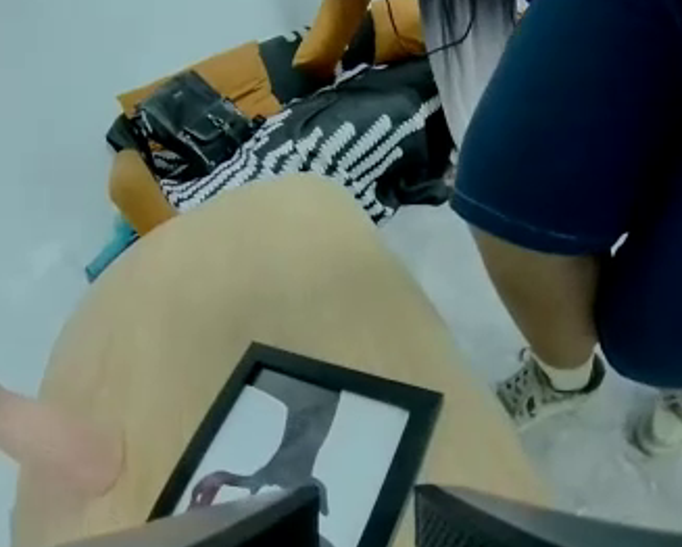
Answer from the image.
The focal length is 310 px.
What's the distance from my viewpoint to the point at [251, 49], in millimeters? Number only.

1080

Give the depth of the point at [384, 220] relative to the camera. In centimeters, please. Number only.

109.1

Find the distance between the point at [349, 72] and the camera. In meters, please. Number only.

1.241

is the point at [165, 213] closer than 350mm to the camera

No.

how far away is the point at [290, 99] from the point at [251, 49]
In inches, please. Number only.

9.6

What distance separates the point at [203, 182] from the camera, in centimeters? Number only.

84.4

